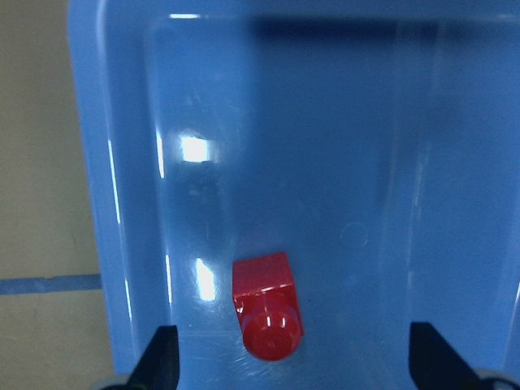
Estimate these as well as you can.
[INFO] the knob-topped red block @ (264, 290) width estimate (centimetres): 2.9
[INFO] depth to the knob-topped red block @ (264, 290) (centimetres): 18.2
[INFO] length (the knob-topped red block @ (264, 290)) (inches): 2.2
